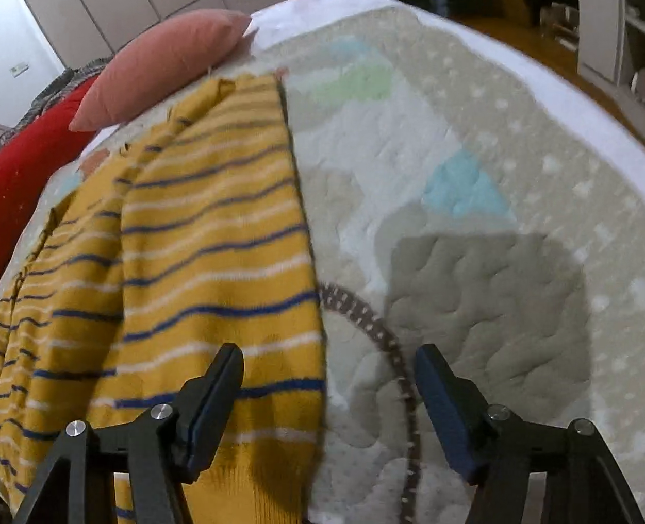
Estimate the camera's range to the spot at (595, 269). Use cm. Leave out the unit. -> 12.2
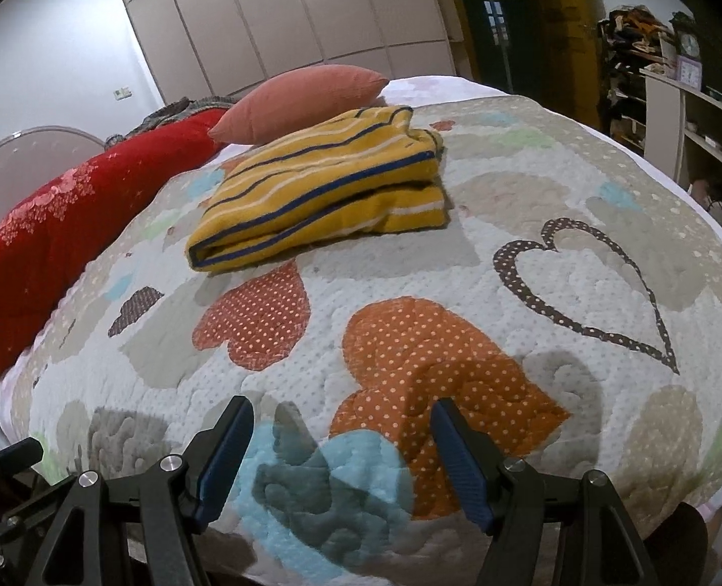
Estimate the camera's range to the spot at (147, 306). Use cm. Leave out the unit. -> 23.6
